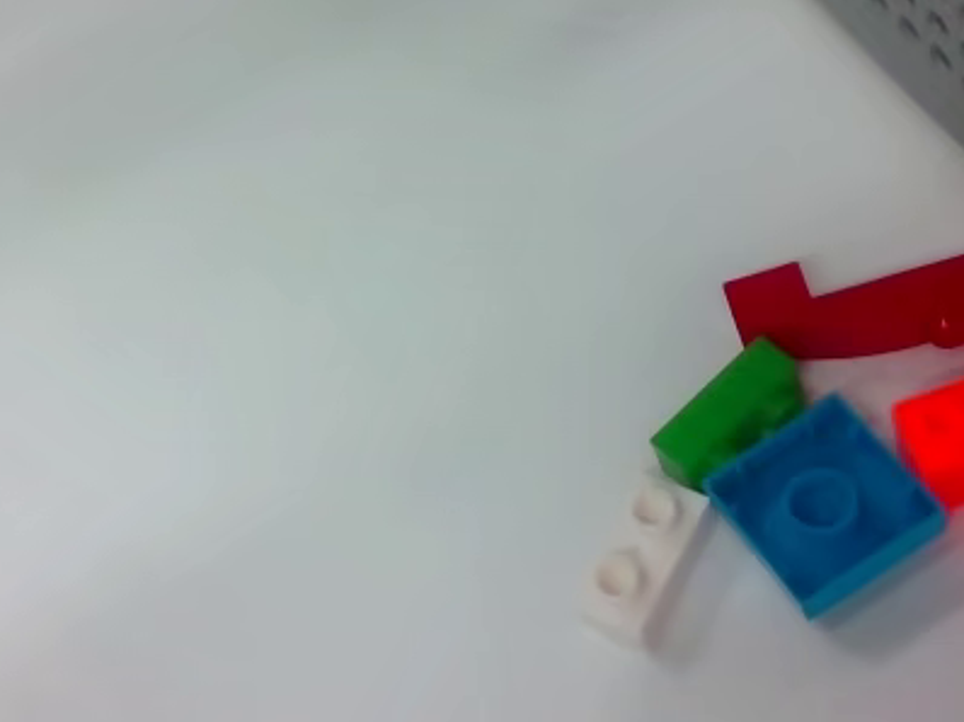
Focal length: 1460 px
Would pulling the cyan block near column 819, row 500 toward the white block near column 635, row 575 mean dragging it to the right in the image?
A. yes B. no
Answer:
B
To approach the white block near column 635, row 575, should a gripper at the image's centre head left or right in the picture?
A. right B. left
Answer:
A
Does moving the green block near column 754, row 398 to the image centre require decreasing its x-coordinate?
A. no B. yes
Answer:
B
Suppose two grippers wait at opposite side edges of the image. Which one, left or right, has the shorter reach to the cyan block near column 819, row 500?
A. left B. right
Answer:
B
